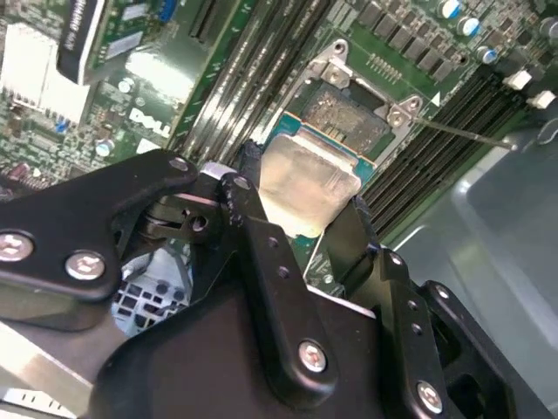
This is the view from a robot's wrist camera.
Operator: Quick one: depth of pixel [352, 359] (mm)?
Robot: Approximately 75 mm.
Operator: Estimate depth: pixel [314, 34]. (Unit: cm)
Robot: Approximately 18.2 cm.
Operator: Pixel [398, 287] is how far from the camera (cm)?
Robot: Approximately 9.9 cm.
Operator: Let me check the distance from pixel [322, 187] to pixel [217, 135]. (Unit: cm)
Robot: Approximately 9.7 cm.
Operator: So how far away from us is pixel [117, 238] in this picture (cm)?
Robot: Approximately 8.3 cm.
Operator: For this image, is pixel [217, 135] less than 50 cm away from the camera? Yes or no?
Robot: Yes.
